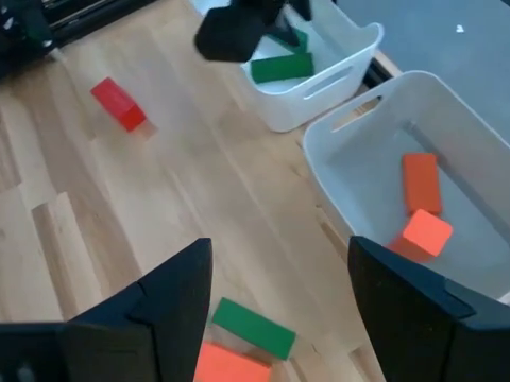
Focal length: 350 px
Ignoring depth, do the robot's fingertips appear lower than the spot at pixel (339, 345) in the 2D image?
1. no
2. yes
1

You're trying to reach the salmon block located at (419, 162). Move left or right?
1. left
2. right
2

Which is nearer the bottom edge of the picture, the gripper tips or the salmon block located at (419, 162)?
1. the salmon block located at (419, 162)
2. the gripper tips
2

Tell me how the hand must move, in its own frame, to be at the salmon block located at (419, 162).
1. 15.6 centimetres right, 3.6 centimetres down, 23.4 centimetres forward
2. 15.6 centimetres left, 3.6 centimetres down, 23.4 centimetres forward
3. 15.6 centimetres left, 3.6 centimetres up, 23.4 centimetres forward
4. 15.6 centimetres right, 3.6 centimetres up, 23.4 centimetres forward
1

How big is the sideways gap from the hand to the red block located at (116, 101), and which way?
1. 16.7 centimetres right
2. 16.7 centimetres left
2

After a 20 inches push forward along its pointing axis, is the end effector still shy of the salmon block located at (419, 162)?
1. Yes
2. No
2

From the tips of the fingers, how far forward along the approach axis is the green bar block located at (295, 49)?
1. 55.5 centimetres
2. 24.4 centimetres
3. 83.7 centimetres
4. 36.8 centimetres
4

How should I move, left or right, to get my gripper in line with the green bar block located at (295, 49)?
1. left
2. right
2

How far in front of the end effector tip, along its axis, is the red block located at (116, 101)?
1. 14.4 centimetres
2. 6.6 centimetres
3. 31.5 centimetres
3

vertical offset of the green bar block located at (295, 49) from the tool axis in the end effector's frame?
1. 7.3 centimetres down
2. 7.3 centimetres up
2

